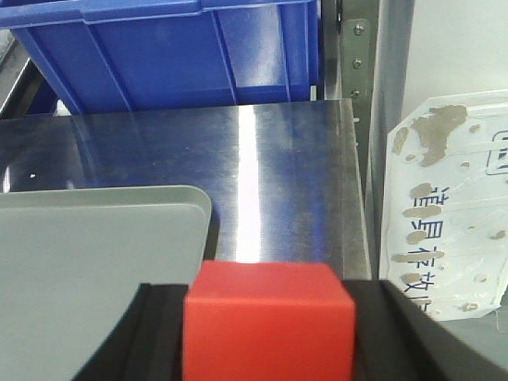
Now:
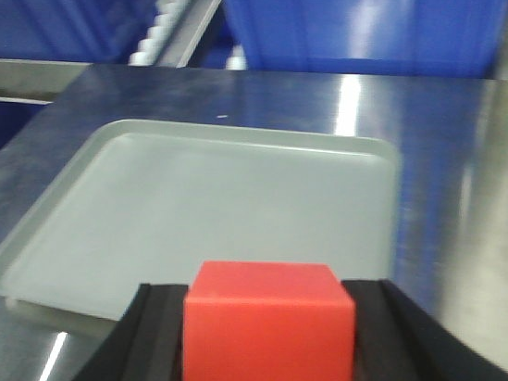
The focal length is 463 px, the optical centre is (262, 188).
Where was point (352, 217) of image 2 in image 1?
hidden
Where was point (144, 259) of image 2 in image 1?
out of view
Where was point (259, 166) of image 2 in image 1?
[71, 234]
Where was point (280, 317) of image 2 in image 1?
moved
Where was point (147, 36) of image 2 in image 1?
out of view
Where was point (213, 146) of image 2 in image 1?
[17, 216]
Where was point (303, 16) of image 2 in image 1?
[114, 52]
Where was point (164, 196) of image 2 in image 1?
out of view
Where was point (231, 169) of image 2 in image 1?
[37, 243]
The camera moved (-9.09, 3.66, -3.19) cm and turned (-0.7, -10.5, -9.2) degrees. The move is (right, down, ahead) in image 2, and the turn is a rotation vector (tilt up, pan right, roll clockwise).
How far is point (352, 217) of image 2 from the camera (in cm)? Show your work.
Match in image 1: hidden, so can't triangulate
Depth ~ 40.3 cm
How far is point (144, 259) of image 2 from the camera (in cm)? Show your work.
Match in image 1: out of view, so can't triangulate
Depth ~ 40.4 cm
